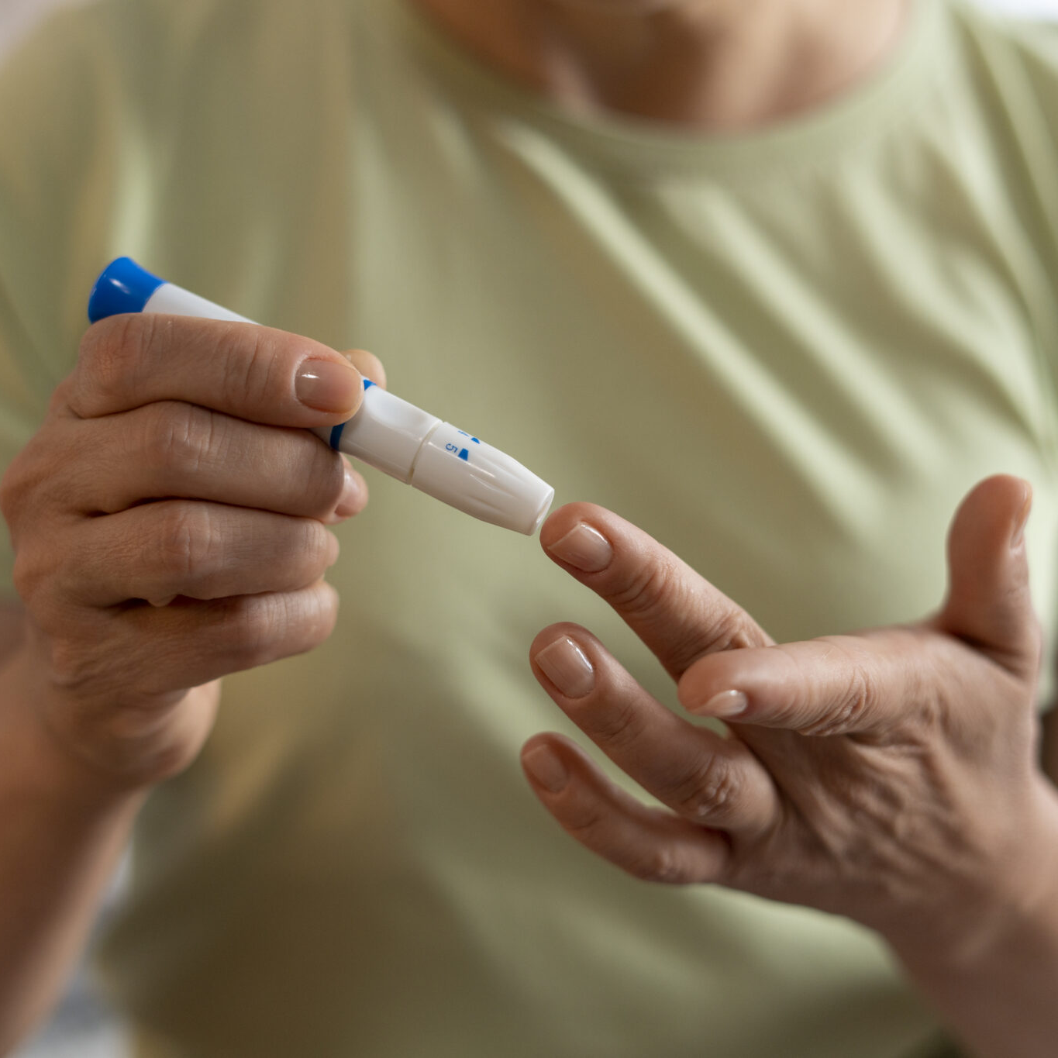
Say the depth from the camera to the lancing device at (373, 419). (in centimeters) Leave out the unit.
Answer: 35.0
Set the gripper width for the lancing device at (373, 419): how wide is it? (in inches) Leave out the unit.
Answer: 0.6
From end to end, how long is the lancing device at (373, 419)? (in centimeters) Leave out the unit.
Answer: 10.0
